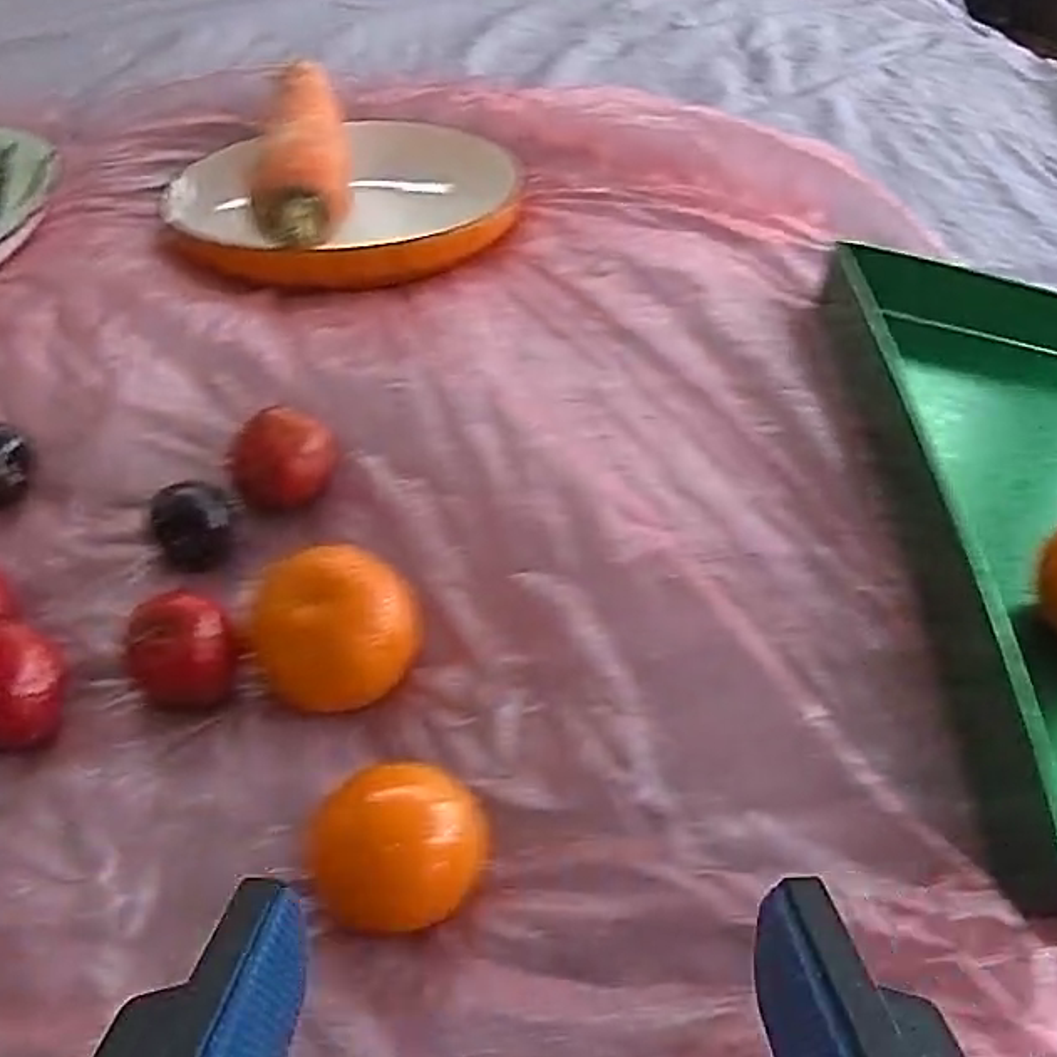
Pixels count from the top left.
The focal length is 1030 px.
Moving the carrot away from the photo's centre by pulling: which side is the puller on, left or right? left
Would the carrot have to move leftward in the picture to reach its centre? no
